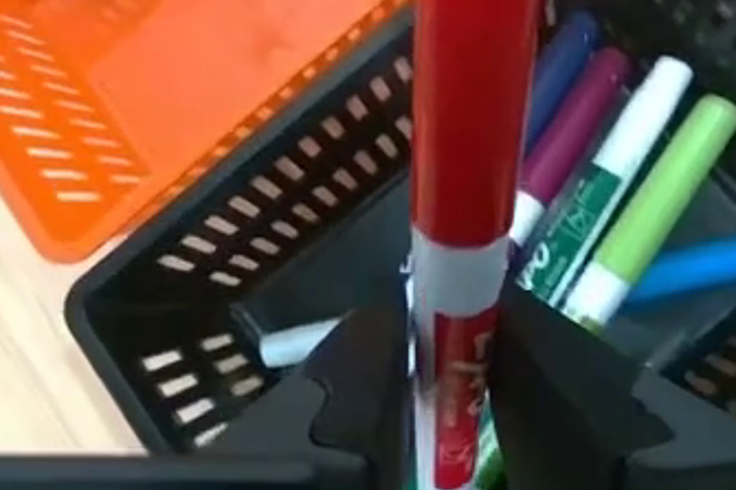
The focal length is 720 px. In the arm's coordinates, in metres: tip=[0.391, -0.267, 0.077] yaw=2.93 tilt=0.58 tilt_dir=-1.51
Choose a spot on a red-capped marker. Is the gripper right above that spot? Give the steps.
Red-capped marker: at (488, 23)
Spot straight below the gripper: (444, 300)
Gap right in the picture ≈ 0.009 m
Gap up in the picture ≈ 0.022 m
Picture right, in the arm's axes = (cos(yaw), sin(yaw)) = (cos(2.93), sin(2.93)) = (-0.978, 0.210)
Picture up, in the arm's axes = (-sin(yaw), cos(yaw)) = (-0.210, -0.978)
Move = gap right × picture right + gap up × picture up = 0.009 × (-0.978, 0.210) + 0.022 × (-0.210, -0.978) = (-0.013, -0.020) m
Target = tip + move = (0.391, -0.267) + (-0.013, -0.020) = (0.378, -0.287) m
Distance to move = √((-0.013)² + (-0.020)²) = 0.024 m
Lined up (within 0.02 m)? 0.024 ≥ 0.02, so no
